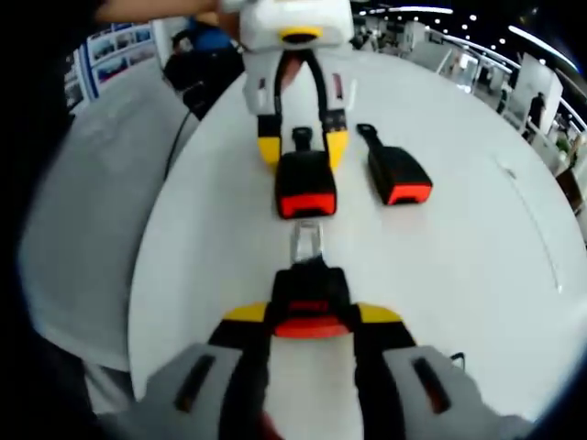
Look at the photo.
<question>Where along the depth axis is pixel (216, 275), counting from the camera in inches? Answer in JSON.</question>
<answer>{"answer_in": 5.8}</answer>
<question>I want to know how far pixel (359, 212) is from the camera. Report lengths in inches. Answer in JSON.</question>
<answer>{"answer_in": 7.0}</answer>
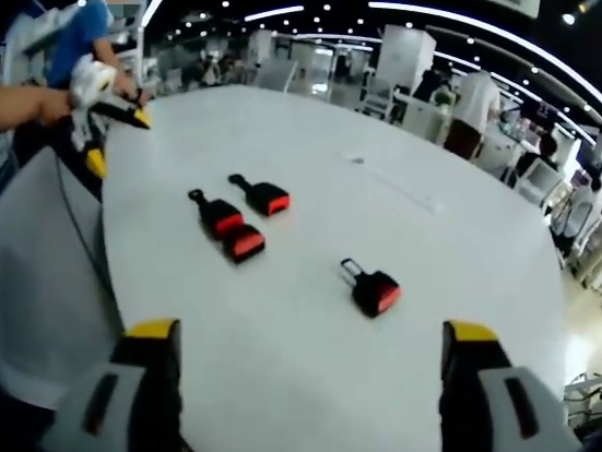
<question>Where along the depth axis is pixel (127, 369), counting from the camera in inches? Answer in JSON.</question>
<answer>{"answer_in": 2.4}</answer>
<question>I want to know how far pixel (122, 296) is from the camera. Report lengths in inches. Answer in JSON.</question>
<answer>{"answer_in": 9.0}</answer>
